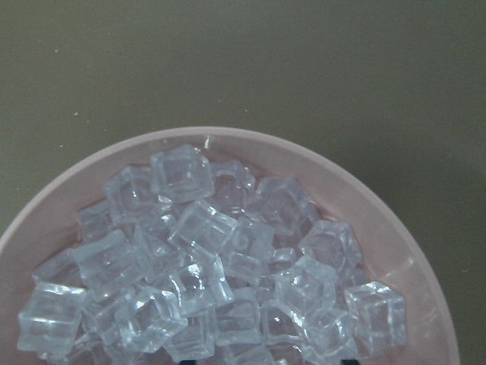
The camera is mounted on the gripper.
**Question:** how wide would u say the ice @ (x=181, y=171) is
**Answer:** ~2.7 cm

